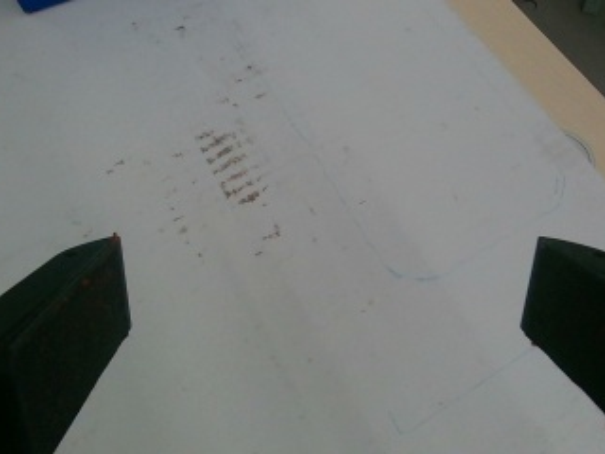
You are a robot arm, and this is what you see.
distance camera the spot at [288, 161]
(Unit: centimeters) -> Looks like 32.5 centimeters.
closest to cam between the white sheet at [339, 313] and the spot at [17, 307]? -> The spot at [17, 307] sits closer.
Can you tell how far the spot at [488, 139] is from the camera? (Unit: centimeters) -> Its depth is about 35.1 centimeters.
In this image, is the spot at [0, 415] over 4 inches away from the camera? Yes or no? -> no
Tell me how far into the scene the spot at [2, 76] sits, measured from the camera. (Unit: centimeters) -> The camera is 32.9 centimeters from the spot at [2, 76].
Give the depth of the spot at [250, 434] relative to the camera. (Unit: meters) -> The camera is 0.252 meters from the spot at [250, 434].
